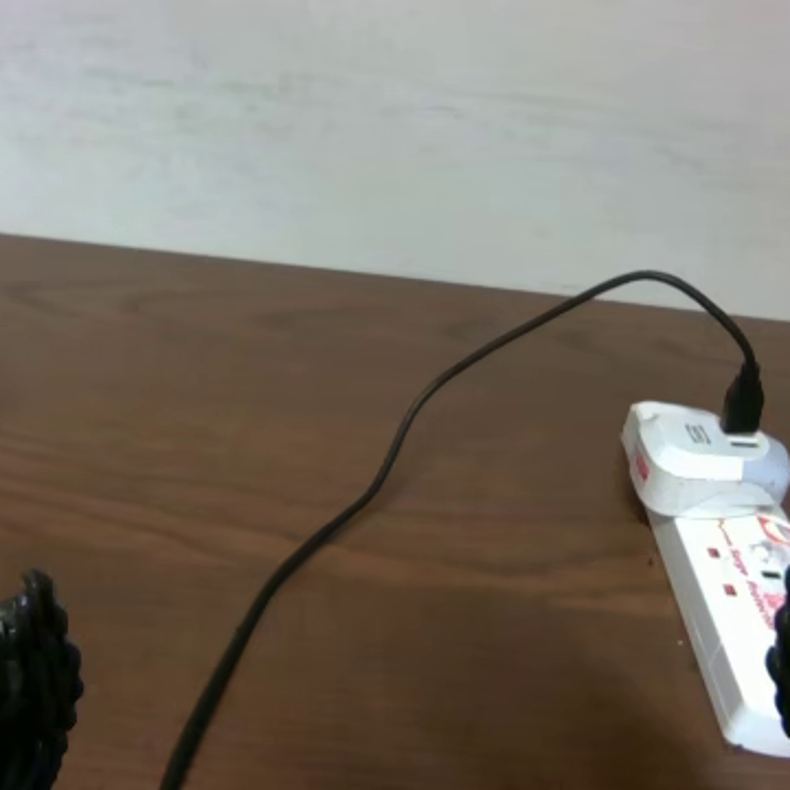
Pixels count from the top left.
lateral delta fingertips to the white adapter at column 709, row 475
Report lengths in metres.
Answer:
right: 0.134 metres
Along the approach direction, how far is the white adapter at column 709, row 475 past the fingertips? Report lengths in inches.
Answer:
8.2 inches
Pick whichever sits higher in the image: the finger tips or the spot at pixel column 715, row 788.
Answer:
the finger tips
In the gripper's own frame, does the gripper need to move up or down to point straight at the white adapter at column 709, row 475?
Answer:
down
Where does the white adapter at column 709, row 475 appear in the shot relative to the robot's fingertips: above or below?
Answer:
above
